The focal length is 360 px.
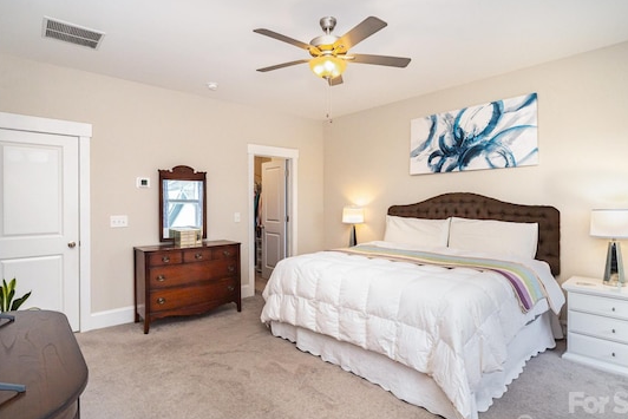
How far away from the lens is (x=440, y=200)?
4381mm

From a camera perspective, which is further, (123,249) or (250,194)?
(250,194)

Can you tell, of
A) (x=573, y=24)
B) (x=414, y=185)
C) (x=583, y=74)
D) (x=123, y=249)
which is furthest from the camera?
(x=414, y=185)

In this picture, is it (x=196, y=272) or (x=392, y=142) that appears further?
(x=392, y=142)

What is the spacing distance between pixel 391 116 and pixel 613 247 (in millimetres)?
2896

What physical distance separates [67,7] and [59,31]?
44cm

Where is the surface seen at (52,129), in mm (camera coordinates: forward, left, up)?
(3497, 2551, 783)

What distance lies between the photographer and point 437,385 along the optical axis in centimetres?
222

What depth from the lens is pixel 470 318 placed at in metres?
2.18

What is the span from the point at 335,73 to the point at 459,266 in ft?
6.03

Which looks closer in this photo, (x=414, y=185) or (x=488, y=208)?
(x=488, y=208)

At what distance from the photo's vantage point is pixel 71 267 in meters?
3.64

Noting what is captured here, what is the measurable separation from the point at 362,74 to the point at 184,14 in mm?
1952

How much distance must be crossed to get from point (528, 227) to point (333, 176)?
294 centimetres

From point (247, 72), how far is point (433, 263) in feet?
8.63

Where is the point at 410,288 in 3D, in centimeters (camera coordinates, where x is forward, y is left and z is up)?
(246, -66, -54)

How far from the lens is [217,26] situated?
2.78 metres

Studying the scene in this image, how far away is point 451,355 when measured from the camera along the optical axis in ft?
6.87

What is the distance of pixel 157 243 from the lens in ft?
13.7

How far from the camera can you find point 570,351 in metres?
3.02

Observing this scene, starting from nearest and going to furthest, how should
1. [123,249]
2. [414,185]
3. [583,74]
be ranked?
1. [583,74]
2. [123,249]
3. [414,185]

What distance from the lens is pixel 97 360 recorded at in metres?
3.00

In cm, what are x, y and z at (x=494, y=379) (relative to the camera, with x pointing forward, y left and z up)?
(241, -120, -114)
